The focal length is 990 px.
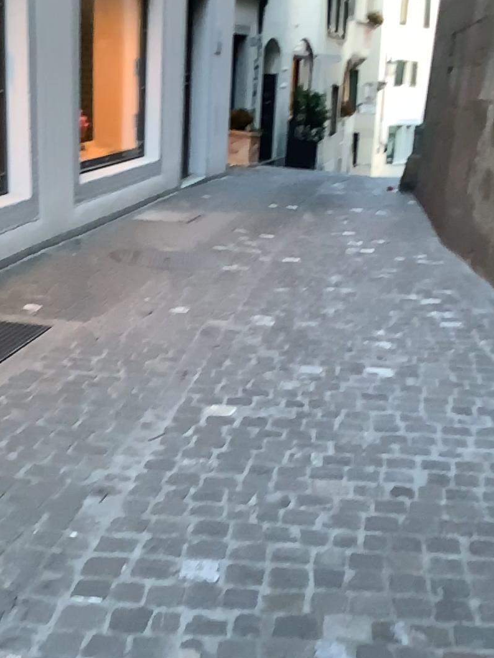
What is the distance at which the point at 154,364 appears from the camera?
13.1 feet

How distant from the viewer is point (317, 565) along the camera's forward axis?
8.00 ft

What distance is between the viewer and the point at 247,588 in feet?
7.64

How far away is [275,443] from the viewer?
3192mm

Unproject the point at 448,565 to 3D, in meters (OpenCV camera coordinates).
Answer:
(0.50, 0.59, 2.44)

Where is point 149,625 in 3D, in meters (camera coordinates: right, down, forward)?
(-0.22, 0.66, 2.17)

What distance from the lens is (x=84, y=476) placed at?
293 cm

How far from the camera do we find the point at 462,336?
14.8 feet

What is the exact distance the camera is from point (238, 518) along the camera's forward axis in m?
2.68

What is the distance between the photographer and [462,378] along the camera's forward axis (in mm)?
3887

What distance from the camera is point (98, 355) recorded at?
13.4 feet
